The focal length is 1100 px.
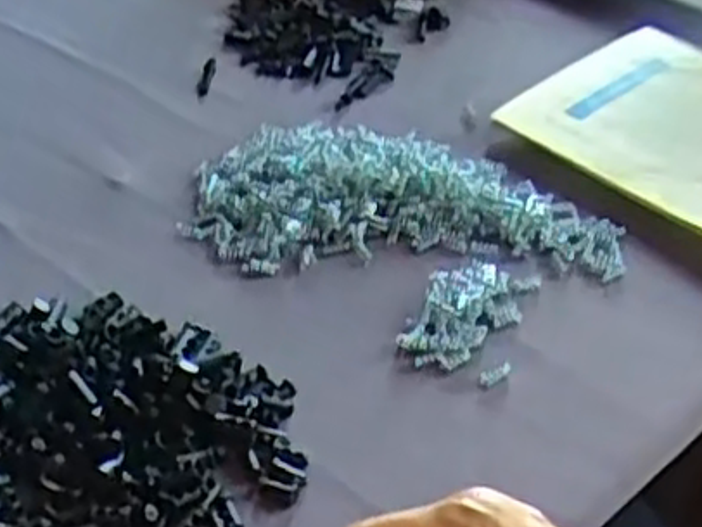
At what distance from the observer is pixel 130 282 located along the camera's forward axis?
0.541 metres

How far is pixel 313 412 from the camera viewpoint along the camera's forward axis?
0.468m

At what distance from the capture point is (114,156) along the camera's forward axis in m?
0.636

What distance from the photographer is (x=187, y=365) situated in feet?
1.552

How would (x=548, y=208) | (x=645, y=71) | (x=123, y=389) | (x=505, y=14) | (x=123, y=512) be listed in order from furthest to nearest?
(x=505, y=14), (x=645, y=71), (x=548, y=208), (x=123, y=389), (x=123, y=512)

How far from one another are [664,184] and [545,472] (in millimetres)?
181

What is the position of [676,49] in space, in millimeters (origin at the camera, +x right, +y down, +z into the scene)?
(204, -134, 702)

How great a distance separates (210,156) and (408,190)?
0.127m

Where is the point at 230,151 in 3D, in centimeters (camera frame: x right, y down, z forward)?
(-6.8, -6.3, 62.5)

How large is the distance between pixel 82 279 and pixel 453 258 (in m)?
0.188

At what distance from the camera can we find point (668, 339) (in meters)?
0.501

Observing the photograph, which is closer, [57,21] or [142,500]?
[142,500]

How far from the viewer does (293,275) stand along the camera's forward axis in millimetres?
545

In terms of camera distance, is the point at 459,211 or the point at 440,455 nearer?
the point at 440,455

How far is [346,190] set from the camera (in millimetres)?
577

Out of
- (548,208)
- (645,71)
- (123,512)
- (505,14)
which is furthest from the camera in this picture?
(505,14)

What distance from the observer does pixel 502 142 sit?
0.616 metres

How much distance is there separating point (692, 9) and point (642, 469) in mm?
363

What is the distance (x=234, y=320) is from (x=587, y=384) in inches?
6.50

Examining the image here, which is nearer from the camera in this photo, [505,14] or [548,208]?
[548,208]

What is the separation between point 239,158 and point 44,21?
25.5cm

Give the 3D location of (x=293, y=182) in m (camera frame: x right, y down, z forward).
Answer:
(-0.031, -0.043, 0.583)

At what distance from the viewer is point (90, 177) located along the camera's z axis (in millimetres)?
626
